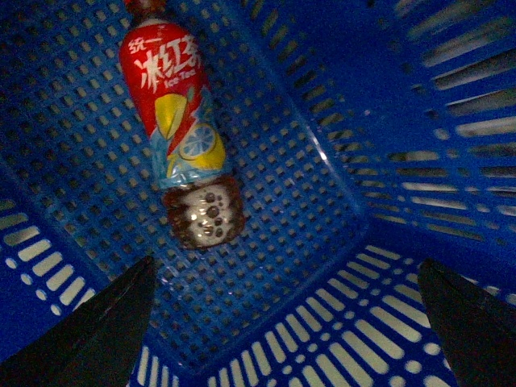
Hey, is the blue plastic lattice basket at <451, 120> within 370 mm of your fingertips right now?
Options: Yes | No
Yes
